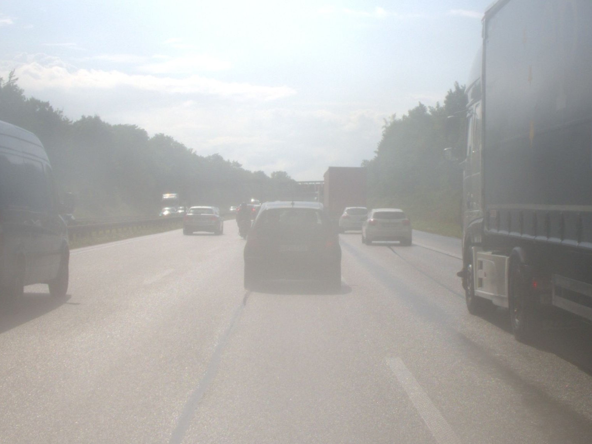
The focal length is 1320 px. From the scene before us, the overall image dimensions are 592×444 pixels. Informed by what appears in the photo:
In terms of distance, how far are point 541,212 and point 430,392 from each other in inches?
136

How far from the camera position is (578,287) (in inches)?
524

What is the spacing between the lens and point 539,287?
1440 centimetres

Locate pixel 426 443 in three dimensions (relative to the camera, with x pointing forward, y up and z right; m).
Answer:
(8.64, -1.44, 0.86)

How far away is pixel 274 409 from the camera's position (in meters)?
10.3

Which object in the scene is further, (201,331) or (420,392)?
(201,331)

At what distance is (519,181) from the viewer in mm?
15200

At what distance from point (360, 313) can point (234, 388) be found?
7546 mm

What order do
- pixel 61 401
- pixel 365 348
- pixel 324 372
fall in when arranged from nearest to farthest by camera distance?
pixel 61 401
pixel 324 372
pixel 365 348

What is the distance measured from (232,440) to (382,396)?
2.40m

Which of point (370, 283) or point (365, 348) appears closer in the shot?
point (365, 348)

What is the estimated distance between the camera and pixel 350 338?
1516 cm

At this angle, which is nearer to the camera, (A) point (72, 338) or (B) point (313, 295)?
(A) point (72, 338)

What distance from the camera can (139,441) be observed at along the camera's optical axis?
8.68 m

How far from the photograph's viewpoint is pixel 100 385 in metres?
11.3

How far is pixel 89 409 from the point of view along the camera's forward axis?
9.77 meters

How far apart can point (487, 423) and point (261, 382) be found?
2827mm

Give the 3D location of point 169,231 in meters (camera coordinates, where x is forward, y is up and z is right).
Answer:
(71.76, -0.49, -6.87)

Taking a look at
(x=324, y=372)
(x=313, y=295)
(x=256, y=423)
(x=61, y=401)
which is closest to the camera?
(x=256, y=423)

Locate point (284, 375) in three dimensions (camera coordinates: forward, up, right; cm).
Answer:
(1206, -139, -10)

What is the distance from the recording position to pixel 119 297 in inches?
850

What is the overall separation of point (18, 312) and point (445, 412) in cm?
870

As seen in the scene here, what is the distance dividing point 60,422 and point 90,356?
3997 mm
